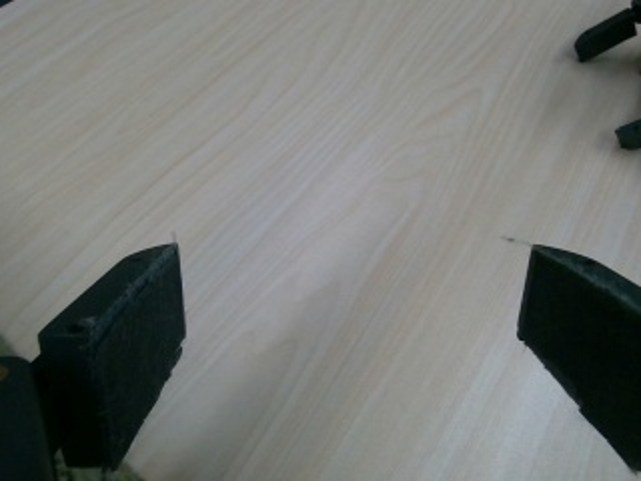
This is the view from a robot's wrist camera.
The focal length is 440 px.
how far is it the spot at 99,397 to the spot at 625,385
Measure in inches. A rough figure will do. Don't use digits. Answer: Three inches
Looking at this photo, what's the depth of the spot at 571,233? Measure in inches. A rough figure will do. Don't use digits. Answer: Eleven inches
What depth does the camera see the spot at 243,125 at? Measure in inches. A rough figure will do. Don't use digits. Answer: Twelve inches
Guess how far the spot at 625,385 is from the lens. Measure in inches. A rough figure will do. Don't use digits. Answer: Three inches
What is the distance between the camera and the spot at 379,205? Measure in inches. A rough figure will do. Don't use digits. Answer: Eleven inches
Find the distance between the spot at 13,177 and the camera. Measure in inches. A rough figure will do. Don't use digits. Answer: Eleven inches
